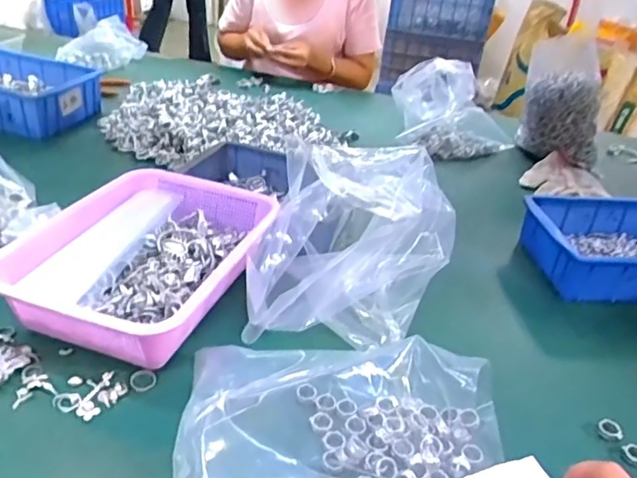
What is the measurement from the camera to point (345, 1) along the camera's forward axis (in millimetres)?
1375

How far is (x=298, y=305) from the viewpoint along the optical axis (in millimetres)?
643

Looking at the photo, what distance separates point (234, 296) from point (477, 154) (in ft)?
2.11

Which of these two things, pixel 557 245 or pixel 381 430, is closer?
pixel 381 430

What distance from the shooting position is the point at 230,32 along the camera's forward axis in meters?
1.46

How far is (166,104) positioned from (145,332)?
0.74m

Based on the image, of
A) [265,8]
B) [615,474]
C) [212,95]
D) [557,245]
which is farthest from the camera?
[265,8]

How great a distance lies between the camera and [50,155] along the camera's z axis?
0.97 meters

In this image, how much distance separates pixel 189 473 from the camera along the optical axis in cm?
44.1

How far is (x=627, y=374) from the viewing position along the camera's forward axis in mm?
616

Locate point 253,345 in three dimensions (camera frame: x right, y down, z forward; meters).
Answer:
(-0.070, 0.114, 0.608)

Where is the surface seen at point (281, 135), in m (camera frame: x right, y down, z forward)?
(-0.068, -0.189, 1.041)

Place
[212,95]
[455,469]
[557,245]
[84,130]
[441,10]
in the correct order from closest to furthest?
[455,469] < [557,245] < [84,130] < [212,95] < [441,10]

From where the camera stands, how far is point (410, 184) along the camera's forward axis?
59.5 cm

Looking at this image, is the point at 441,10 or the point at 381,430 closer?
the point at 381,430

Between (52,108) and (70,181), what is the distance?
173 millimetres

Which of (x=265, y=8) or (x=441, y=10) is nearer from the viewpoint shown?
(x=265, y=8)

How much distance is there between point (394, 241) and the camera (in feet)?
1.91

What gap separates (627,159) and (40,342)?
1053mm

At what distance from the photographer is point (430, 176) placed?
24.02 inches

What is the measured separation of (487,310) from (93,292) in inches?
19.09

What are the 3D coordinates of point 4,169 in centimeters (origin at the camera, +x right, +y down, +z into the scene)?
(-42.8, -9.4, 77.4)

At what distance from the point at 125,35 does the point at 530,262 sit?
102.7 cm
